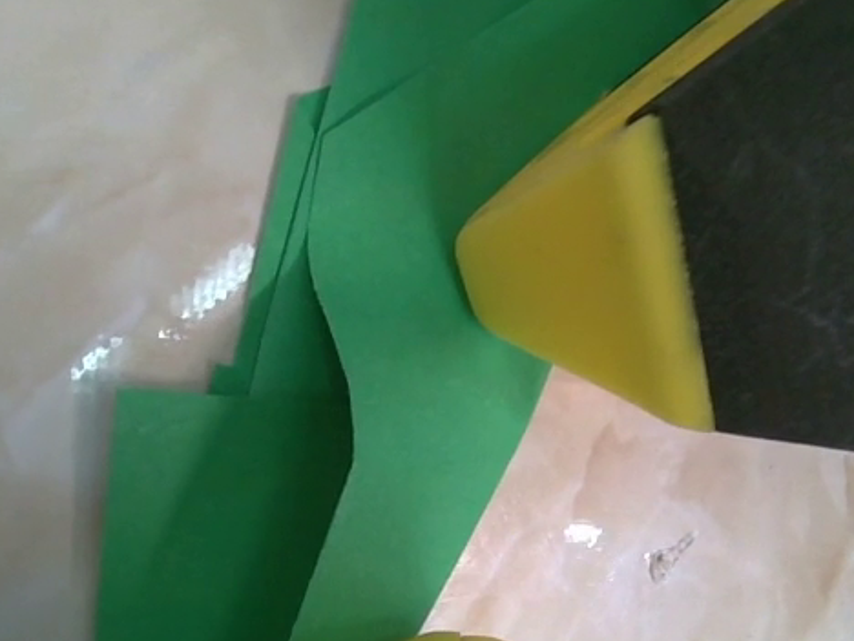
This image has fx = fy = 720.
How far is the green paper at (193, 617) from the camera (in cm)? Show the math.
Actual size ≈ 2.3 cm
Opposite edges: (99, 609), (288, 627)
Size in the image = √((288 - 99)² + (627 - 609)²) = 190 px
Depth = focal length × actual size / size in the image = 720 × 2.3 / 190 = 8.7 cm
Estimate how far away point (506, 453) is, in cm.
11.2
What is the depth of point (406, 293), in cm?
10.0
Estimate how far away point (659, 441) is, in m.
0.136
